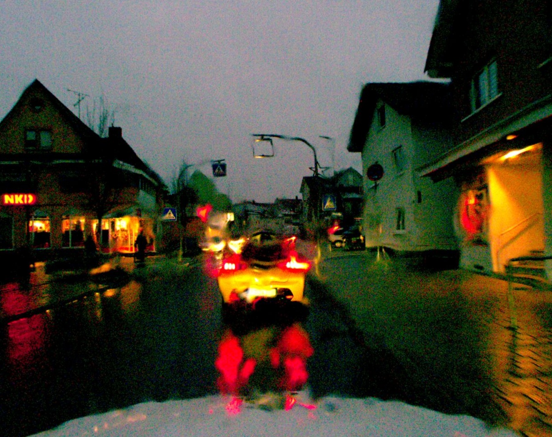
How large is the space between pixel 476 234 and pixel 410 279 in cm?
262

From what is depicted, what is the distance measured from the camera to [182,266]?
2625cm

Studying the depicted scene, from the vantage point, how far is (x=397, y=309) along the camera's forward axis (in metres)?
8.23

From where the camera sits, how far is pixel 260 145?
20211mm

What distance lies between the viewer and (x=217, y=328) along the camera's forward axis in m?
8.03

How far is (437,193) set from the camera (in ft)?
62.7

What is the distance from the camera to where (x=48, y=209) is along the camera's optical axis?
1234 inches

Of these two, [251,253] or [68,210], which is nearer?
[251,253]

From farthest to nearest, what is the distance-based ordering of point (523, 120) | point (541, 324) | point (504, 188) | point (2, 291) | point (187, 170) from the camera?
point (187, 170), point (2, 291), point (504, 188), point (523, 120), point (541, 324)

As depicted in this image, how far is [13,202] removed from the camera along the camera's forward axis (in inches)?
1219

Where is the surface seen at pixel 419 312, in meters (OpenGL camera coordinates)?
(2.46, -1.62, -7.70)

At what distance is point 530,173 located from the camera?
1155 centimetres

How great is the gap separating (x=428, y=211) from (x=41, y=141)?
89.5 ft

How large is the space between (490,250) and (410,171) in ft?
25.9

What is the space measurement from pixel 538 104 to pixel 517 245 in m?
4.80

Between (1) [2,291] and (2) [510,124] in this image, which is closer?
(2) [510,124]

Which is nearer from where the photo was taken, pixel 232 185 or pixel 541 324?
pixel 541 324

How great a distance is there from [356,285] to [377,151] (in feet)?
45.5

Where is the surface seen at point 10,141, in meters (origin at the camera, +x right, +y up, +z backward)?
(-19.30, 5.49, -31.22)

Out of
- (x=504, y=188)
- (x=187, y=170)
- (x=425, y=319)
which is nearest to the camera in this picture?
(x=425, y=319)

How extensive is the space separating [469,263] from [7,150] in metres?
31.4

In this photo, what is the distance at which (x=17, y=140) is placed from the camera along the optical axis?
31.4 metres

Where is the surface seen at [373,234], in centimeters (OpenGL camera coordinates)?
(556, -94, -2564)
